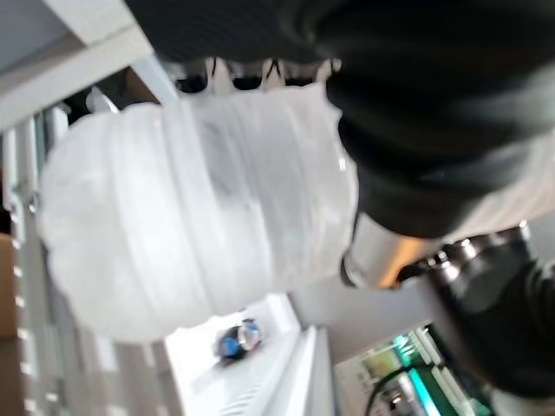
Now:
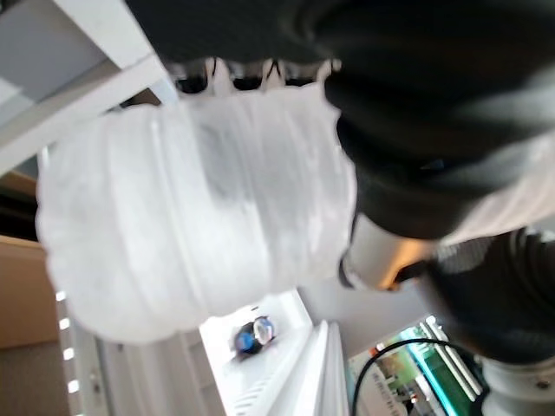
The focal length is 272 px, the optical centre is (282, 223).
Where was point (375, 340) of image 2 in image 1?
[365, 346]
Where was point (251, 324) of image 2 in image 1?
[237, 328]
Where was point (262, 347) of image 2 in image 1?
[247, 352]
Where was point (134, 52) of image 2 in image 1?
[103, 26]
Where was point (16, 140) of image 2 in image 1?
out of view
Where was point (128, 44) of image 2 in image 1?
[93, 14]
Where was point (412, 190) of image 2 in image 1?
on the gripper
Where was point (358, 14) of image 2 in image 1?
on the gripper
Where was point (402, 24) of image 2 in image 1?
on the gripper
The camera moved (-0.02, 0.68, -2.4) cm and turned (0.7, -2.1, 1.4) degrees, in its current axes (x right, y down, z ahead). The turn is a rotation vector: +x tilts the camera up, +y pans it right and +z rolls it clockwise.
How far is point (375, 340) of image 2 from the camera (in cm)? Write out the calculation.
Same point in image 1: (365, 346)
Lens distortion: small
Without the rotation = (365, 346) rotated by (-0.7, 2.1, -1.4) degrees = (380, 349)
Parallax in y = 349 − 340 = 9 px, too small to triangulate
Depth ≈ 51.6 cm
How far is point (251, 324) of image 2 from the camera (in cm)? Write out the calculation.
Same point in image 1: (237, 328)
Lens distortion: small
Without the rotation = (237, 328) rotated by (-0.7, 2.1, -1.4) degrees = (250, 332)
Parallax in y = 332 − 324 = 8 px, too small to triangulate
Depth ≈ 53.4 cm
